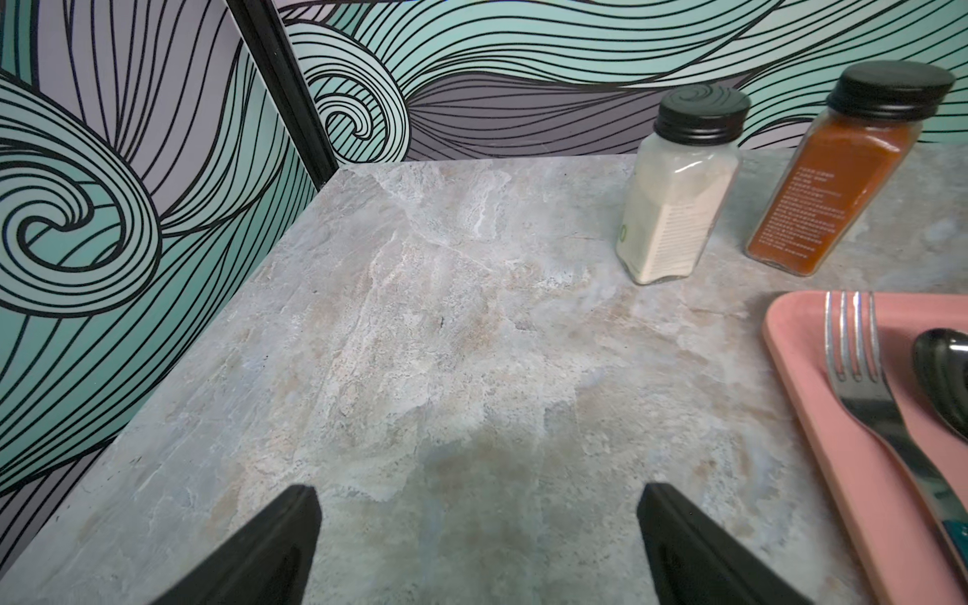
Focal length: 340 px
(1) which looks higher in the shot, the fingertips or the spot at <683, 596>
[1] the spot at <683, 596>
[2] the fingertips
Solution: 2
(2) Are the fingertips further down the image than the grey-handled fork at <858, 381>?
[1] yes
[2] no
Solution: 1
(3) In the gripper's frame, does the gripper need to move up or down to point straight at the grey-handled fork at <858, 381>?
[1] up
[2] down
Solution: 2
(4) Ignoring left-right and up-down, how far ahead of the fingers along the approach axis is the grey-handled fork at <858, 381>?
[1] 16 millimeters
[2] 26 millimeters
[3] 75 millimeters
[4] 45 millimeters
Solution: 3
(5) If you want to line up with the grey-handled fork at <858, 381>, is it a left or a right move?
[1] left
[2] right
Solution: 2
